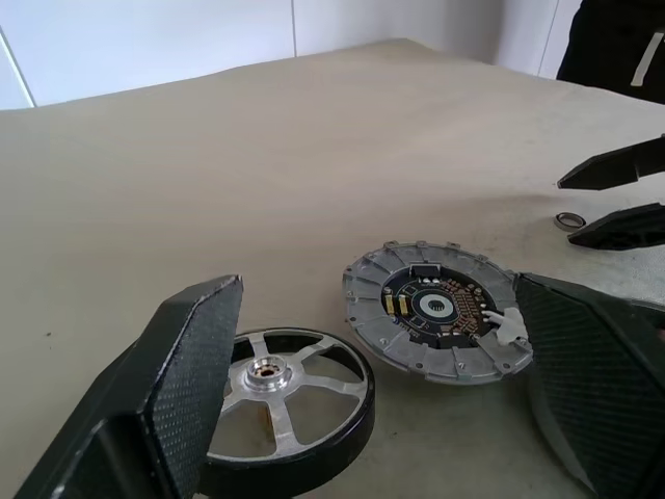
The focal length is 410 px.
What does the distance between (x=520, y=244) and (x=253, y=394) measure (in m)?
0.22

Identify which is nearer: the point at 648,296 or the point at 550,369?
the point at 550,369

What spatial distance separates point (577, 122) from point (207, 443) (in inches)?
21.92

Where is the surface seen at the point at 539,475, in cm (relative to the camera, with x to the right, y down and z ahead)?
(8.3, 9.0, 16.1)

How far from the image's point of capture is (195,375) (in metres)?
0.07

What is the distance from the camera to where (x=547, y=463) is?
16.3 centimetres

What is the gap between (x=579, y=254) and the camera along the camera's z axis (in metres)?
0.28

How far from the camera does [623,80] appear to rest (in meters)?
0.83

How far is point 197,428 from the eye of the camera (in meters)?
0.07

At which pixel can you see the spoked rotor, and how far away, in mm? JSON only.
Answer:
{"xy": [284, 398], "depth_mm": 161}

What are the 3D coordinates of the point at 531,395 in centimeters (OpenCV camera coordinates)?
(8.7, 6.3, 17.8)

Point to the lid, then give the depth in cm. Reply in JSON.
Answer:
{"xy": [435, 312], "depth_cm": 19.1}

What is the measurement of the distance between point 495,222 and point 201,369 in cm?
28.4

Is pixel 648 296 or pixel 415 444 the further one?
pixel 648 296

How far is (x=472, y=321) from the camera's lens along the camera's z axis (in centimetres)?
18.6

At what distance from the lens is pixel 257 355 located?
177 millimetres

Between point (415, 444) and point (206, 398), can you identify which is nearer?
point (206, 398)

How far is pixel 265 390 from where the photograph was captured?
16.4 centimetres
